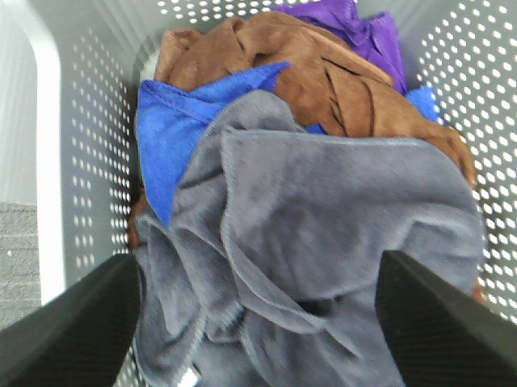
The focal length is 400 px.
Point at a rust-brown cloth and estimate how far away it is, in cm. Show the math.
Location: (333, 89)
Endpoints: (314, 123), (341, 40)
Apparent span = √((341 - 314)² + (123 - 40)²) = 87 px
True span ≈ 6.7 cm
Distance = focal length · true span / apparent span = 400 · 6.7 / 87 = 30.8 cm
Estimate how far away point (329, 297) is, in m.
0.251
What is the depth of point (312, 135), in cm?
27.7
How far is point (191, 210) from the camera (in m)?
0.249
